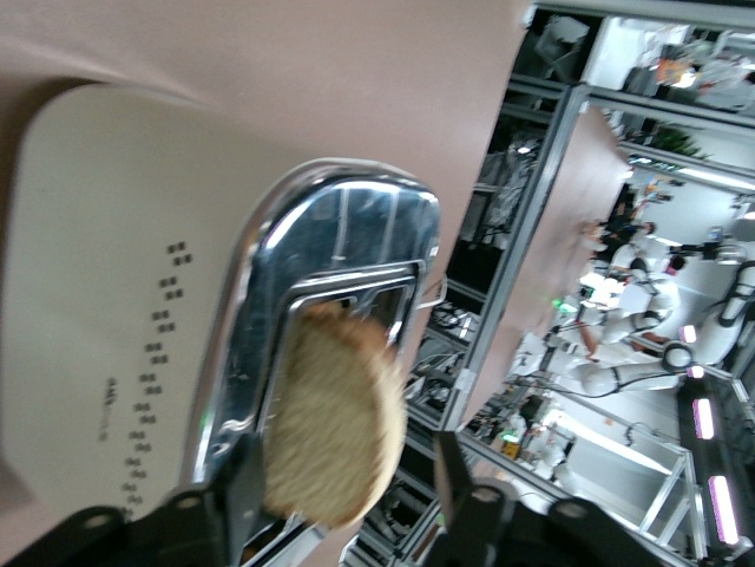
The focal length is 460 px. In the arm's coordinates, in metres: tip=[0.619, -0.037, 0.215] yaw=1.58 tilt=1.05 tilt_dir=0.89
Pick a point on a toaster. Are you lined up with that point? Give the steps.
Toaster: pixel (107, 271)
Going straight down, the gripper lands at: (274, 399)
Offset right in the picture: about -0.012 m
Offset up in the picture: about 0.038 m
Picture right, in the arm's axes = (cos(yaw), sin(yaw)) = (cos(1.58), sin(1.58)) = (-0.009, 1.000)
Picture up, in the arm's axes = (-sin(yaw), cos(yaw)) = (-1.000, -0.009)
Move = offset right * picture right + offset up * picture up = -0.012 * (-0.009, 1.000) + 0.038 * (-1.000, -0.009) = (-0.038, -0.012) m
Target = tip + move = (0.619, -0.037) + (-0.038, -0.012) = (0.581, -0.049) m
Distance to move = sqrt((-0.038)^2 + (-0.012)^2) = 0.040 m
Lined up (within 0.02 m)? 0.040 >= 0.02, so no
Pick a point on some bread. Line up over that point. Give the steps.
Bread: pixel (337, 406)
Going straight down, the gripper lands at: (274, 399)
Offset right in the picture: about 0.015 m
Offset up in the picture: about -0.006 m
Picture right, in the arm's axes = (cos(yaw), sin(yaw)) = (cos(1.58), sin(1.58)) = (-0.009, 1.000)
Picture up, in the arm's axes = (-sin(yaw), cos(yaw)) = (-1.000, -0.009)
Move = offset right * picture right + offset up * picture up = 0.015 * (-0.009, 1.000) + (-0.006) * (-1.000, -0.009) = (0.006, 0.015) m
Target = tip + move = (0.619, -0.037) + (0.006, 0.015) = (0.625, -0.022) m
Distance to move = sqrt(0.006^2 + 0.015^2) = 0.016 m
Lined up already (within 0.02 m)? 0.016 < 0.02, so yes
